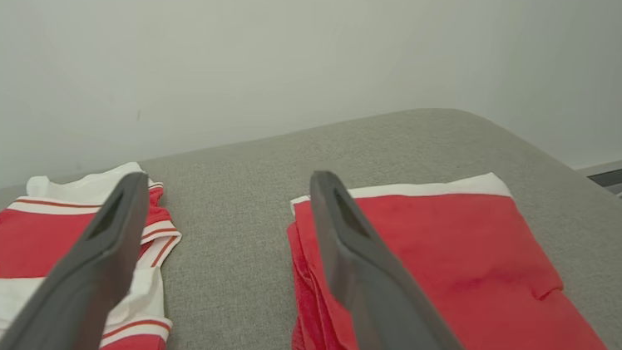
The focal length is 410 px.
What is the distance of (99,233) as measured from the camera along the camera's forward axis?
0.266 feet

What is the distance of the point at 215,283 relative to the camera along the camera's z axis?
0.28 meters

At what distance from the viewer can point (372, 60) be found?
64.4 cm

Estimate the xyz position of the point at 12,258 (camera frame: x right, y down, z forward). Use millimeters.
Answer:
(-232, 68, 292)

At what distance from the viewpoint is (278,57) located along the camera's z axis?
601 mm

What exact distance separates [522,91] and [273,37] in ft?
1.46

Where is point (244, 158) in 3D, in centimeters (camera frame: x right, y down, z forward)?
(-7.1, -1.8, 43.9)

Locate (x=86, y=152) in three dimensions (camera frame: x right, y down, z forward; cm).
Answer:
(-34.9, -3.3, 59.6)

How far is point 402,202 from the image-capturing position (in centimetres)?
27.7

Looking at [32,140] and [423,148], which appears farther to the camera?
[32,140]

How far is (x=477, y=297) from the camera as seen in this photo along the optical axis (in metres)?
0.25

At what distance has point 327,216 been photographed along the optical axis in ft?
0.31

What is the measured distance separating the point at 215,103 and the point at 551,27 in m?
0.55

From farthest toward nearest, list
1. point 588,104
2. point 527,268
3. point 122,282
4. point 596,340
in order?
point 588,104
point 527,268
point 596,340
point 122,282

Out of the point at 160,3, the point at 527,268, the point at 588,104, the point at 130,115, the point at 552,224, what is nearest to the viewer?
the point at 527,268

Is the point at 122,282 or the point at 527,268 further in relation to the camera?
the point at 527,268

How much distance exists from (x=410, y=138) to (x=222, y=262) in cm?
26.0

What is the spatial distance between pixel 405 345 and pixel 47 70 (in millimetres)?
615

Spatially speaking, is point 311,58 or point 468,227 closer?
point 468,227

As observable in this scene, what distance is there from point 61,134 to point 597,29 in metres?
0.88

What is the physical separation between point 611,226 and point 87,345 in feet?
1.24

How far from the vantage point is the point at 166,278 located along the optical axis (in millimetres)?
287

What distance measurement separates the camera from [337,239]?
8.9 centimetres
